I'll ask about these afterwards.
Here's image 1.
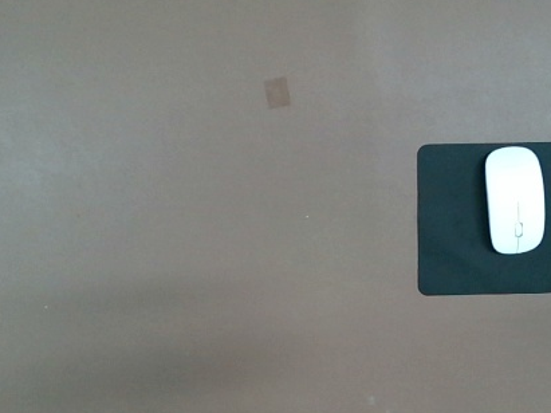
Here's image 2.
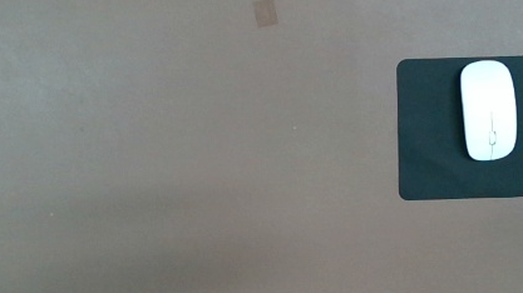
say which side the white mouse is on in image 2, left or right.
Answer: right
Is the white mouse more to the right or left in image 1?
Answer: right
